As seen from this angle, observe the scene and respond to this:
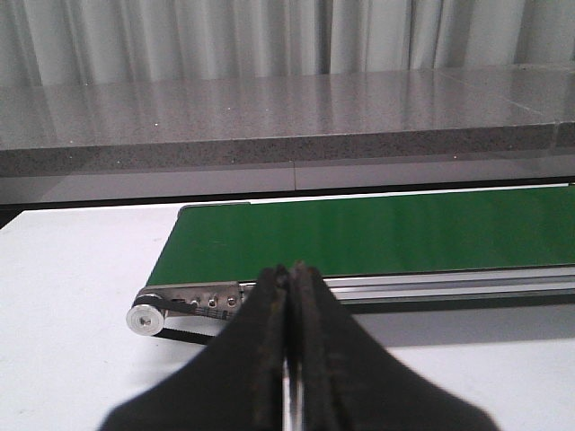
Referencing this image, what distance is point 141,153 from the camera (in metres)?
0.641

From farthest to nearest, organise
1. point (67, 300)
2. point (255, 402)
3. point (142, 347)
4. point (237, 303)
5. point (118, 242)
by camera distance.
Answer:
point (118, 242) → point (67, 300) → point (142, 347) → point (237, 303) → point (255, 402)

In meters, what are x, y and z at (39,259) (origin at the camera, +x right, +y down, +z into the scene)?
(-0.301, 0.077, 0.538)

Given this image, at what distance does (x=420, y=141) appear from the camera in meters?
0.637

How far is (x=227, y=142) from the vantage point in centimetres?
63.5

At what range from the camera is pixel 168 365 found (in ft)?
1.198

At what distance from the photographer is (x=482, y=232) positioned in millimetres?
403

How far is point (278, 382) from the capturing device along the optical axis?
72mm

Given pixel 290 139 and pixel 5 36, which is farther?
pixel 5 36

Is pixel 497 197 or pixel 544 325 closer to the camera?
pixel 544 325

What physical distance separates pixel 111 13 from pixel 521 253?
1186 mm

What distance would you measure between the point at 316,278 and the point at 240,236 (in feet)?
1.053

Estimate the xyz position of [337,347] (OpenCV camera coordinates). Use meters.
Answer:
(0.008, 0.026, 0.074)

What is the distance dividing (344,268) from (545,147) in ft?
1.493

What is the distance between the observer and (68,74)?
123.9 cm

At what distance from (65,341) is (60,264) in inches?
6.04

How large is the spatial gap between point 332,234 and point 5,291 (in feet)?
1.167

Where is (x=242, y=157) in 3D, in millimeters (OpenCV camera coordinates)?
(-68, -56, 646)

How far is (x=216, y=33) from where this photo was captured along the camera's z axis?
123.8 centimetres

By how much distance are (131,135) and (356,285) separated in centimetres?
47.5

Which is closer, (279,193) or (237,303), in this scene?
(237,303)

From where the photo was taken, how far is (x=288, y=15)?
124.6 cm

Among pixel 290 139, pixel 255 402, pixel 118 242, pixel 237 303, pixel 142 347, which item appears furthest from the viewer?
pixel 290 139
